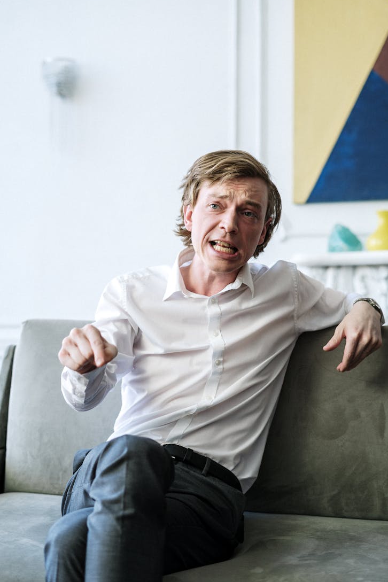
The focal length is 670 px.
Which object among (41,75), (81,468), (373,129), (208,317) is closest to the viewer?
(81,468)

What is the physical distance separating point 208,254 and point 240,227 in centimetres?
10

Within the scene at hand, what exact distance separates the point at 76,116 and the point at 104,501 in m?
2.72

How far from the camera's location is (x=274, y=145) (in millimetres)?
3152

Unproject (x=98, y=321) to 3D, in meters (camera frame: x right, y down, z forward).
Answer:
(-0.23, 0.07, 1.58)

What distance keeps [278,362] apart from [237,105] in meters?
1.89

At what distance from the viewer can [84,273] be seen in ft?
11.2

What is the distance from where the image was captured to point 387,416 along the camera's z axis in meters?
1.61

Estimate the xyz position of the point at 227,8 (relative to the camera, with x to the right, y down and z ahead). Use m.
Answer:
(0.16, -1.35, 3.23)

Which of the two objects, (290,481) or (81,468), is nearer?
(81,468)

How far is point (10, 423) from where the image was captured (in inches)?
73.6

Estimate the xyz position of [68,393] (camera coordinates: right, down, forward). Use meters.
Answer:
(-0.27, 0.22, 1.44)

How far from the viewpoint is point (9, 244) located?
11.6ft

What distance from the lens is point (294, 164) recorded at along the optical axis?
3093mm

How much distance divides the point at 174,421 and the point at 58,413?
0.44 m

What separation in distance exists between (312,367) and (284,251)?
151 centimetres

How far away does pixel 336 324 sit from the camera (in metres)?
1.70

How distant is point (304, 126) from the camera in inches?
122

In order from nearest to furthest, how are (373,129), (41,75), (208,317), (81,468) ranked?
(81,468), (208,317), (373,129), (41,75)

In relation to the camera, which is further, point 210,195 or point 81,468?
point 210,195

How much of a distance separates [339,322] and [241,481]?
47 cm

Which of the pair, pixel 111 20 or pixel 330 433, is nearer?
pixel 330 433

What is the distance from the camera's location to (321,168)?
3.06m
